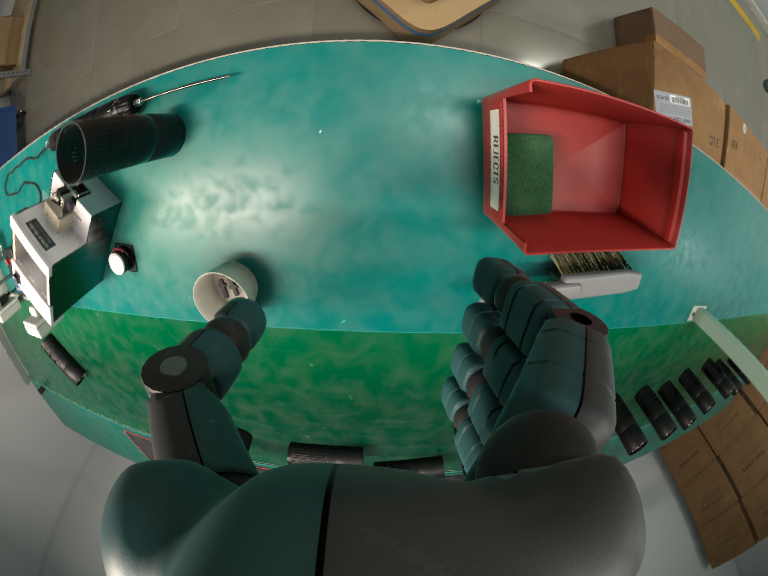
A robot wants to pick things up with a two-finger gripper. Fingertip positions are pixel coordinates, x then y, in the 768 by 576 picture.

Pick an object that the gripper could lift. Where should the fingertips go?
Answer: [[123, 278], [127, 235]]

